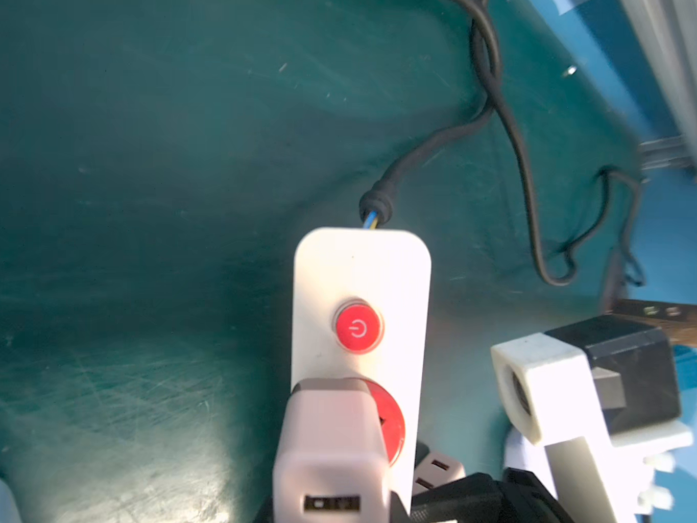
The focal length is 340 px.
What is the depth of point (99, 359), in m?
0.11
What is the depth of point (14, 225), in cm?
9.3
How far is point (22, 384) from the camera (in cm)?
9.8
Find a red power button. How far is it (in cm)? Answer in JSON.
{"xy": [358, 327], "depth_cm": 10.1}
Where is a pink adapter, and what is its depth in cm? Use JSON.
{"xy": [331, 465], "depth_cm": 6.6}
